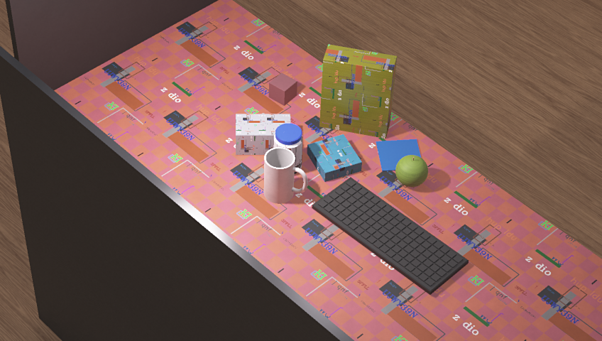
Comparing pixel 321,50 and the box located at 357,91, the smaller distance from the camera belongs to the box located at 357,91.
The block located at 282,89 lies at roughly 3.3 meters from the camera.
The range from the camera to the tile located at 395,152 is 3.2 meters.
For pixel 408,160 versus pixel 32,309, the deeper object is pixel 32,309.
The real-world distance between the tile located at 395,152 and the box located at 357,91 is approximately 0.2 meters.
